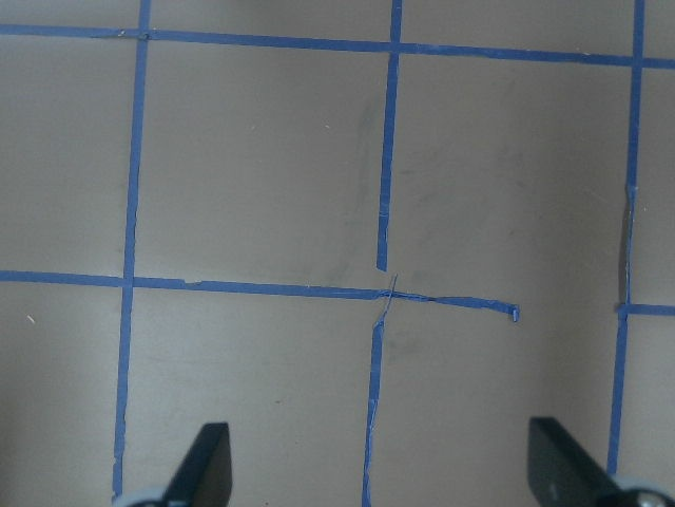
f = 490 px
(1) How far would I have to move to get from the surface at (x=459, y=449) to the surface at (x=252, y=25) in a straight line, in cm? Number only.
Solution: 45.4
(2) Could you estimate how far the surface at (x=459, y=449) is from the camera, in cm? Number only.
Solution: 47.5
(3) depth from camera for the surface at (x=20, y=294)
In cm, please. Number only.
Solution: 47.3
